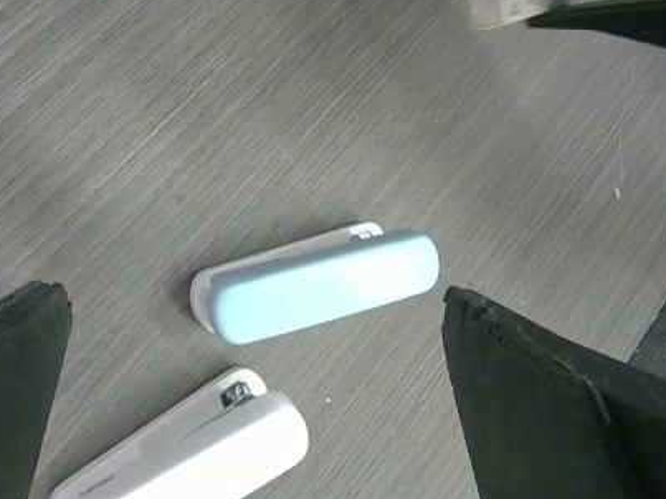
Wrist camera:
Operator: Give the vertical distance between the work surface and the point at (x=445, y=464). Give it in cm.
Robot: Its height is 0.0 cm.
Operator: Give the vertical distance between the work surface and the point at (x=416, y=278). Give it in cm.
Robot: Its height is 5.5 cm.
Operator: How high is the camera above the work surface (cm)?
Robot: It's 27.6 cm up.
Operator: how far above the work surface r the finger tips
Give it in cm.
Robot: The drop is 14.3 cm.
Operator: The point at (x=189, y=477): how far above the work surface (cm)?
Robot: Its height is 4.8 cm.
